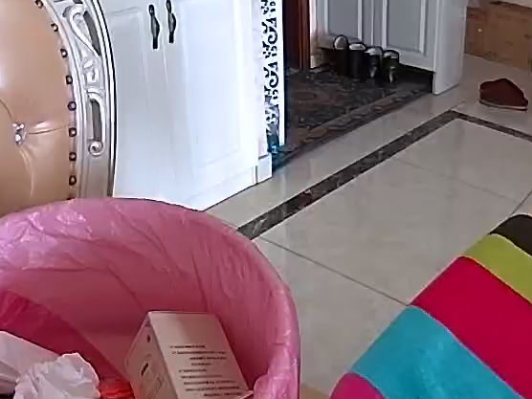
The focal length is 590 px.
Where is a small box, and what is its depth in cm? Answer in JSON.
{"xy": [182, 368], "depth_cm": 34.6}
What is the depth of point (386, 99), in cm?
283.9
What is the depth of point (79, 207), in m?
0.380
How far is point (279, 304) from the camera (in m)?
0.295
